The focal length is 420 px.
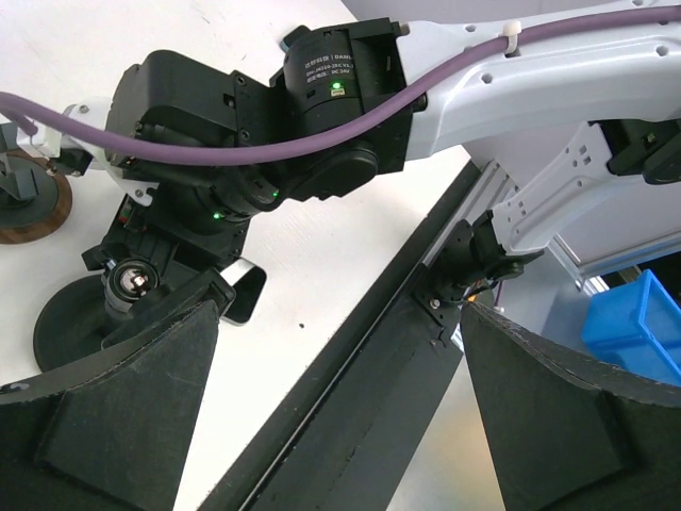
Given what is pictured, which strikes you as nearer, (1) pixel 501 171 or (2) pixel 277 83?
(2) pixel 277 83

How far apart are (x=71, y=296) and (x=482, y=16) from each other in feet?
2.367

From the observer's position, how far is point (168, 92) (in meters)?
0.200

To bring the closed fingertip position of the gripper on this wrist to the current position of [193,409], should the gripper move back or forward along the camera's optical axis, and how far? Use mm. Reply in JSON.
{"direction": "back", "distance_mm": 25}

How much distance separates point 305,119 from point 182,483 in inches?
12.93

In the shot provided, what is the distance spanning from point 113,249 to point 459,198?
1.914 ft

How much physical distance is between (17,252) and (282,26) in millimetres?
487

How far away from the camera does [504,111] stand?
232mm

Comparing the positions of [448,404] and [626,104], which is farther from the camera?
[448,404]

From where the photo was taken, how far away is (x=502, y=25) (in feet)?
0.745

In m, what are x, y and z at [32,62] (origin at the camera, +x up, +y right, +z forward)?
(0.202, -0.314, 0.418)

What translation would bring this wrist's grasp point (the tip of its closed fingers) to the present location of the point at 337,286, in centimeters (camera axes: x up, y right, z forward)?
(-1.4, -0.5, 37.3)

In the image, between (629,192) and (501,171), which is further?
(501,171)

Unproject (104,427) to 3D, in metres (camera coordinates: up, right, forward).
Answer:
(-0.032, -0.046, 0.079)

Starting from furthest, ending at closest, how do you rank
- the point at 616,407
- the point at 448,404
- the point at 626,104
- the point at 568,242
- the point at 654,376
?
the point at 568,242
the point at 654,376
the point at 448,404
the point at 626,104
the point at 616,407

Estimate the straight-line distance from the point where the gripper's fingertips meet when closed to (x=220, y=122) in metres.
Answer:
0.127

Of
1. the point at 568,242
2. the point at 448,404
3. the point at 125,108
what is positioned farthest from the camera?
the point at 568,242

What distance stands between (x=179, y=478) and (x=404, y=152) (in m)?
0.193

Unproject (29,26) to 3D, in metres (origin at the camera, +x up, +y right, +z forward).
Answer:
(0.244, -0.325, 0.429)

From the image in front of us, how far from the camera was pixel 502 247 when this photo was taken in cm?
50.9

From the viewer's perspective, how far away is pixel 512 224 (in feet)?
1.571

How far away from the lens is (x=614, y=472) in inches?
2.58

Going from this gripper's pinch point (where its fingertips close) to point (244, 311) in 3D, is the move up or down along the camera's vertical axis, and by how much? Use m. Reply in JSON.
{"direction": "down", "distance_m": 0.035}

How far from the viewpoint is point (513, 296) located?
2.309 ft

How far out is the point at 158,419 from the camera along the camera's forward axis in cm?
10.1

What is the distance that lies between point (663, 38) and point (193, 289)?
290mm

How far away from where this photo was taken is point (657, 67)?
0.222 meters
